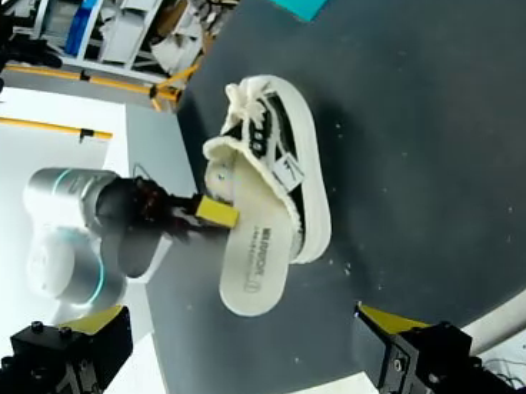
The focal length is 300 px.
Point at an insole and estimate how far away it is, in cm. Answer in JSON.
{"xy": [256, 260], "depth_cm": 28.5}
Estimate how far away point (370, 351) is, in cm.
9.3
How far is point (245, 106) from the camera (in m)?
0.348
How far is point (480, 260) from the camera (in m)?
0.191
